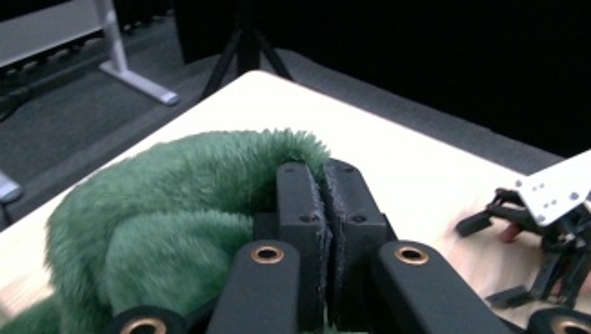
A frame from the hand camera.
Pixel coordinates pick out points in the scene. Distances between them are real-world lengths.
(1) how far away is pixel (10, 84) from pixel (573, 146)
Solution: 2.34 meters
(2) How far from pixel (8, 55) is pixel (486, 245)?
Solution: 1.78 meters
(3) Can you tell if pixel (10, 84) is more than 4 meters away from the camera?
Solution: no
(4) What's the camera-distance offset of pixel (573, 146) beyond pixel (486, 245)?
Solution: 0.82 meters
(5) Pixel (200, 78) and pixel (190, 117): which of them is farther from the lens?
Solution: pixel (200, 78)
(6) What is the true 3D distance from pixel (200, 78) to pixel (510, 102)?
Solution: 1.37 meters
